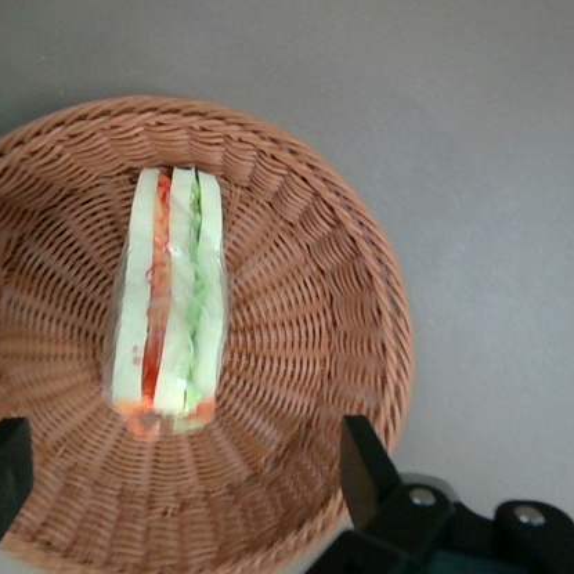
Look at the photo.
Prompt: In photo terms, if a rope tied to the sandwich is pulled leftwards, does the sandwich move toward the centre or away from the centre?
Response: away from the centre

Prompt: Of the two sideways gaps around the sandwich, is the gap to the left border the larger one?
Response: no

